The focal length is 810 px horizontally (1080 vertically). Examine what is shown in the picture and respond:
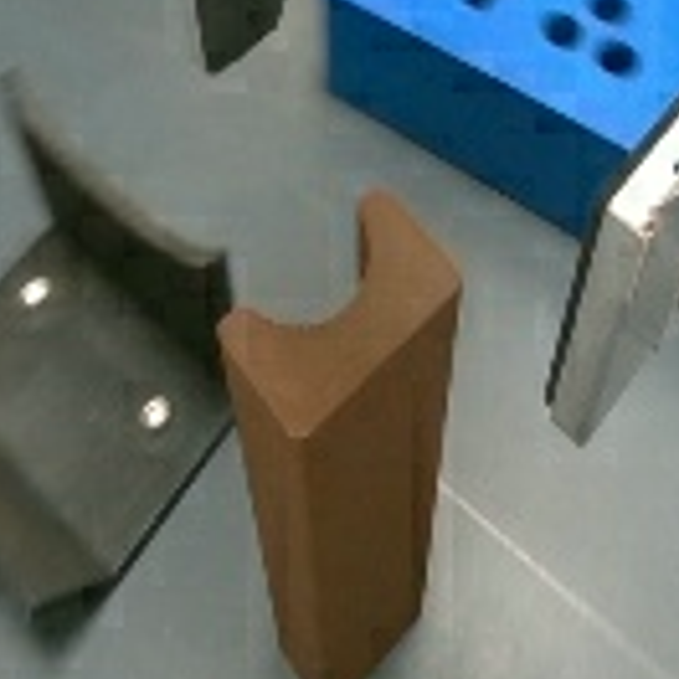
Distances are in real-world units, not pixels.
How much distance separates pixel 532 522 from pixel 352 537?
0.426 feet

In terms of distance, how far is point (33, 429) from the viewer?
1.072 ft

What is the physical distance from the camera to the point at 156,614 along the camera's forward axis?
299 mm

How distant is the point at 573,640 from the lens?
290 millimetres

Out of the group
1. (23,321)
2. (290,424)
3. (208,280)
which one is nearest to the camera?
(290,424)

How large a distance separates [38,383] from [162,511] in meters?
0.072

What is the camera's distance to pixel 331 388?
162mm

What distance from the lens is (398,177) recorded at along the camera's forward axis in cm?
39.0

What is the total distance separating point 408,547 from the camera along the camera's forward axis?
24.2 cm

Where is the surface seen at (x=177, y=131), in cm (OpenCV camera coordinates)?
(-8.2, -7.9, 40.7)

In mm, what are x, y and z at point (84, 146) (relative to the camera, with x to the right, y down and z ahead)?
(-127, -73, 404)

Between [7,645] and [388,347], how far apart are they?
0.666 feet

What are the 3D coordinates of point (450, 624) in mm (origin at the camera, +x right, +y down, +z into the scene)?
(41, 79, 294)

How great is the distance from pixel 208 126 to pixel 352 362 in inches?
10.53

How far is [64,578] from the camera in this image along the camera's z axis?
28.2 centimetres

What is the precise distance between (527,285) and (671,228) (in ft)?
0.815

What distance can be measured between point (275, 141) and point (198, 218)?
5.1 cm

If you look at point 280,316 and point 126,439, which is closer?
point 126,439

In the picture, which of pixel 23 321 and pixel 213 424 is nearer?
pixel 213 424

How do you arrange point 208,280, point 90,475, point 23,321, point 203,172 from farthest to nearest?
point 203,172, point 23,321, point 90,475, point 208,280

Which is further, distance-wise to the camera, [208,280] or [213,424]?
[213,424]

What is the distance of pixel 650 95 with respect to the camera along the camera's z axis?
339 millimetres

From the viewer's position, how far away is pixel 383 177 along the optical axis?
39.0 centimetres
